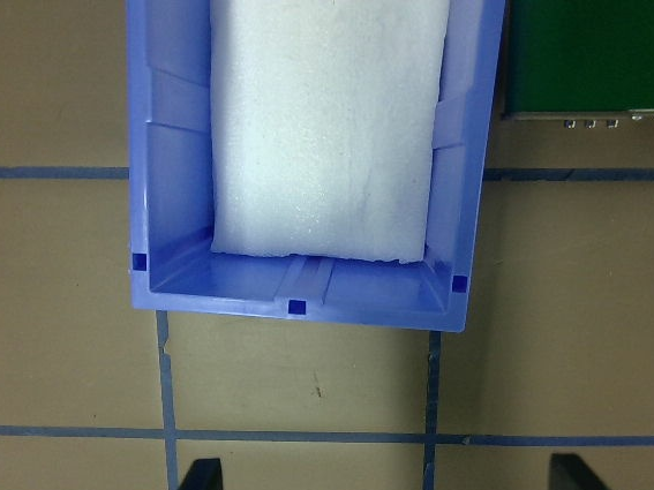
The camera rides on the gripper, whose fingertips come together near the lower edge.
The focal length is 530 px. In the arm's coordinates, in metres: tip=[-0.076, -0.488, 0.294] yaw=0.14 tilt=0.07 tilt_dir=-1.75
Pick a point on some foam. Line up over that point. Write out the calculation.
Foam: pixel (325, 85)
Where the gripper would land: (368, 326)
Offset right in the picture ≈ -0.026 m
Offset up in the picture ≈ 0.153 m
Picture right, in the arm's axes = (cos(yaw), sin(yaw)) = (cos(0.14), sin(0.14)) = (0.990, 0.140)
Picture up, in the arm's axes = (-sin(yaw), cos(yaw)) = (-0.140, 0.990)
Move = offset right * picture right + offset up * picture up = -0.026 * (0.990, 0.140) + 0.153 * (-0.140, 0.990) = (-0.047, 0.148) m
New position = tip + move = (-0.076, -0.488) + (-0.047, 0.148) = (-0.123, -0.340) m
Distance to move = sqrt((-0.047)^2 + 0.148^2) = 0.155 m
Already lined up (within 0.02 m)? 0.155 >= 0.02, so no
